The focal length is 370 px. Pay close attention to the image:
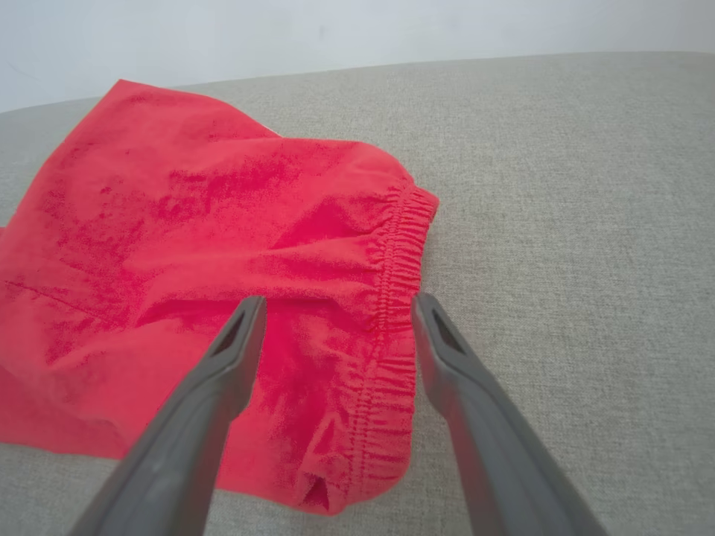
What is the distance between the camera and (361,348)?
154mm

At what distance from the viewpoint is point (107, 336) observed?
17.6 centimetres

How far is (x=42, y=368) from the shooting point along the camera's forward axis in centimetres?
15.7

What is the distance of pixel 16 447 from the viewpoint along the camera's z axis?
17.7cm

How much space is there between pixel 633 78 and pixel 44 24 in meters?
0.850

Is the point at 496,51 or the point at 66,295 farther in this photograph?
the point at 496,51

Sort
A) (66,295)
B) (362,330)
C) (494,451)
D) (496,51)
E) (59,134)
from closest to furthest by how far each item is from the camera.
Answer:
(494,451) < (362,330) < (66,295) < (59,134) < (496,51)

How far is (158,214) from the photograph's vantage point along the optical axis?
0.216m

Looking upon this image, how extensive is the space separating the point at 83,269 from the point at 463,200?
0.724 ft

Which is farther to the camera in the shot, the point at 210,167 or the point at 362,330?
the point at 210,167

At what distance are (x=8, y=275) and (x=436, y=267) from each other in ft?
0.735

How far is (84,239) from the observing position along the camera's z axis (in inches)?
8.02

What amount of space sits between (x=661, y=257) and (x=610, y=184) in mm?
59

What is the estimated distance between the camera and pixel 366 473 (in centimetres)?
12.5

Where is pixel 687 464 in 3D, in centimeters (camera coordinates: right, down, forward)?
(12.5, 7.4, 12.9)

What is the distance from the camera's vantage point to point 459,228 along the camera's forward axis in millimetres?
213

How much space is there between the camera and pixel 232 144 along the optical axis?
9.34 inches

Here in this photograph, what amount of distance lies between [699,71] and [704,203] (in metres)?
0.223

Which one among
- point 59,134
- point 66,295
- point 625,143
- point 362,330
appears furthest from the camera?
point 59,134

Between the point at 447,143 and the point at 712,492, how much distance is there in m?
0.234

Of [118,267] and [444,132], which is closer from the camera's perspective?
[118,267]

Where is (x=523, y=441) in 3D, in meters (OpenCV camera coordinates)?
(0.030, 0.032, 0.064)

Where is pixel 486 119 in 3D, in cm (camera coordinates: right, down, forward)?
(9.8, -11.2, 28.7)
